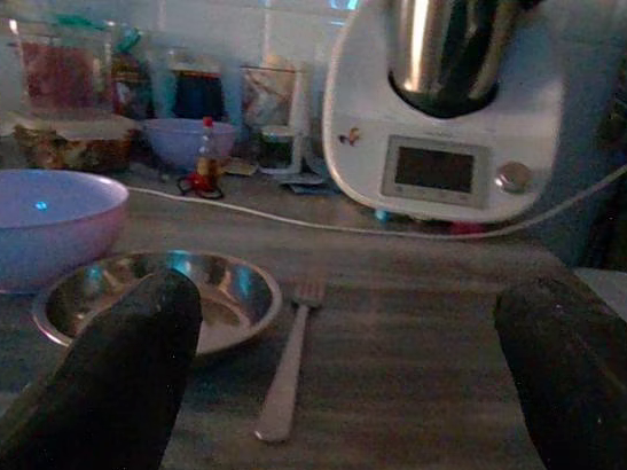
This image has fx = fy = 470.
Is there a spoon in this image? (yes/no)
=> No
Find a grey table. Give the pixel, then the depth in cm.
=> column 428, row 401, 24.5 cm
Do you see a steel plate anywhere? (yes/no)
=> Yes
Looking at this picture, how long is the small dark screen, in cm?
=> close to 8.7 cm
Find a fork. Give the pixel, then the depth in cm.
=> column 287, row 373, 25.5 cm
